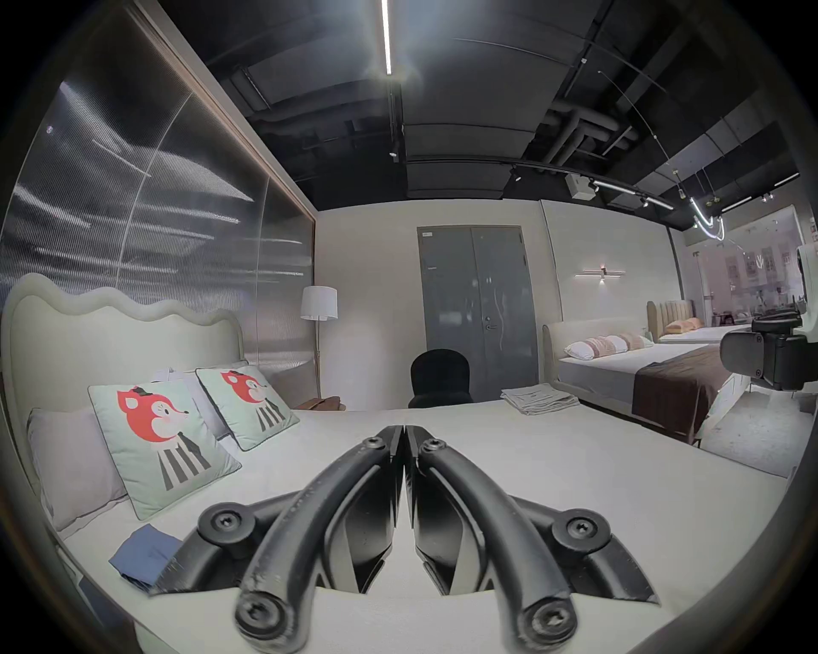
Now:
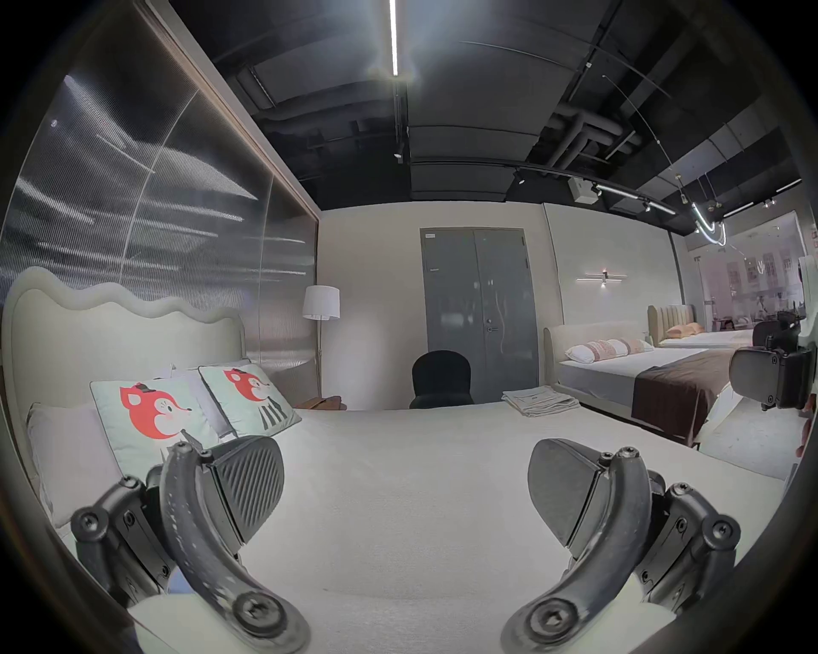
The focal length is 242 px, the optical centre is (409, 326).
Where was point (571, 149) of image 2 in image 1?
[568, 145]
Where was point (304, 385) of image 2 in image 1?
[303, 386]
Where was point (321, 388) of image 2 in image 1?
[320, 389]
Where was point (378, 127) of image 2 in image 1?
[374, 127]
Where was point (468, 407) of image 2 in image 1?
[466, 406]
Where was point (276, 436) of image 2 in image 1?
[274, 437]
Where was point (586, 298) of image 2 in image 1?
[584, 294]
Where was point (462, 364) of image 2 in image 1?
[460, 362]
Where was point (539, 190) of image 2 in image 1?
[536, 187]
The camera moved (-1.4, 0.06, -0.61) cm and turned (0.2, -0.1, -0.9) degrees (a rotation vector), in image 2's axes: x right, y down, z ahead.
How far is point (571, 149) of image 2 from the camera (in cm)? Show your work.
In image 1: (568, 145)
Lens distortion: too large to triangulate
Estimated depth ≈ 232.5 cm
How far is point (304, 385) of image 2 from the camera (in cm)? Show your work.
In image 1: (303, 386)
Lens distortion: too large to triangulate
Estimated depth ≈ 235.2 cm
